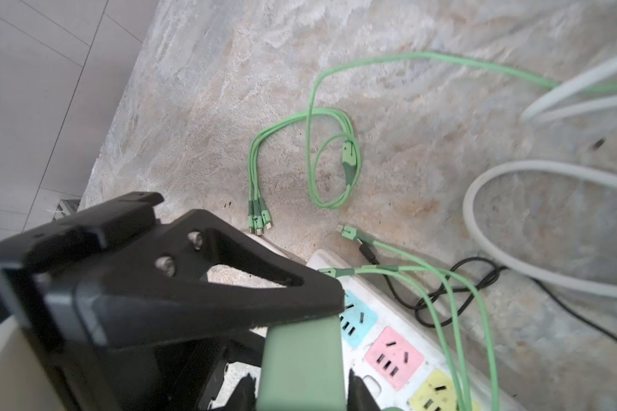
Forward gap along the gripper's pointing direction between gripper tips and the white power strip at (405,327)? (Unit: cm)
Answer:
9.2 cm.
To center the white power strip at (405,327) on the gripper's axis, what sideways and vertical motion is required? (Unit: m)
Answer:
0.084 m to the right; 0.059 m down.
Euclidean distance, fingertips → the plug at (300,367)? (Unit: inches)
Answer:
0.9 in.
